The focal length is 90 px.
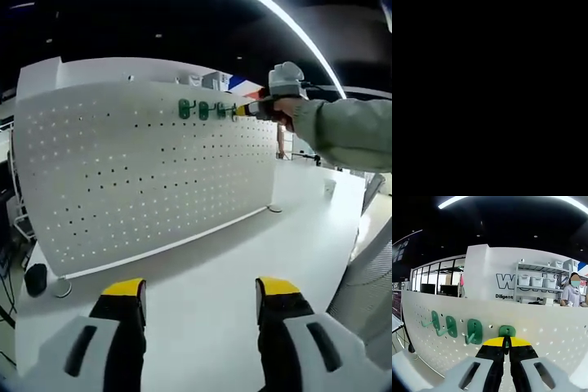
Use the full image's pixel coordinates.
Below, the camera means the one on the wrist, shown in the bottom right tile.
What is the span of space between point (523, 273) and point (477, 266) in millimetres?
1427

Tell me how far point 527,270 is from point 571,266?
1.422 m

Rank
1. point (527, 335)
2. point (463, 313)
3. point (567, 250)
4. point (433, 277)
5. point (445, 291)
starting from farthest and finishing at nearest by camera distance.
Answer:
point (433, 277) > point (445, 291) > point (567, 250) > point (463, 313) > point (527, 335)

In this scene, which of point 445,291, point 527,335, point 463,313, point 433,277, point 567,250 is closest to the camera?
point 527,335

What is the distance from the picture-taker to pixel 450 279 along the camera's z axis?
3753mm

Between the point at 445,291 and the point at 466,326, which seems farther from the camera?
the point at 445,291

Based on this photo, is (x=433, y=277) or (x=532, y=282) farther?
(x=433, y=277)

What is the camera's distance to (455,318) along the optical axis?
141 millimetres

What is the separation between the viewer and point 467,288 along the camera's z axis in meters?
2.718

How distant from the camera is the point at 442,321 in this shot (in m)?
0.152

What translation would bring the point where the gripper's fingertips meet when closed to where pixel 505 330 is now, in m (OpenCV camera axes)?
(-0.012, -0.006, -0.005)

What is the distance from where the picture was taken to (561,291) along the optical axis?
166.7cm

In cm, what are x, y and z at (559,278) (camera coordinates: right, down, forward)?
(220.0, -52.8, 210.9)

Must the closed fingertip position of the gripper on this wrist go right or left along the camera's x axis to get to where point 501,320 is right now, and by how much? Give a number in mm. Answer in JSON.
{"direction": "left", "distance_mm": 18}

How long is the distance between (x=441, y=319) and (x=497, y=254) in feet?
9.342

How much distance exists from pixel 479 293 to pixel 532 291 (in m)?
1.587

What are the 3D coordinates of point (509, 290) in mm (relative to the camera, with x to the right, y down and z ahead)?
(582, -118, 2559)

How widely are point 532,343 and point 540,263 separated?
9.231 ft

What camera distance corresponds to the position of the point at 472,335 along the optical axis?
0.410 feet

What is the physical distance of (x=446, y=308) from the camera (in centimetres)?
14.6

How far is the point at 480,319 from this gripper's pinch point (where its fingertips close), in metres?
0.053

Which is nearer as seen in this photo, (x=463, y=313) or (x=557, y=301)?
(x=463, y=313)

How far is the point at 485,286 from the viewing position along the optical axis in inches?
108.68

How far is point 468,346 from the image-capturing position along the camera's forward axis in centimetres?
13.9

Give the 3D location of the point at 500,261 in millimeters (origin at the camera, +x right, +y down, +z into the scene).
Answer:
(292, -1053, 2619)

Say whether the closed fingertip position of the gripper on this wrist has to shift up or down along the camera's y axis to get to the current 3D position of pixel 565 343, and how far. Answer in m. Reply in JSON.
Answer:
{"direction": "down", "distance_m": 0.032}

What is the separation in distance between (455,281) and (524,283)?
9.762ft
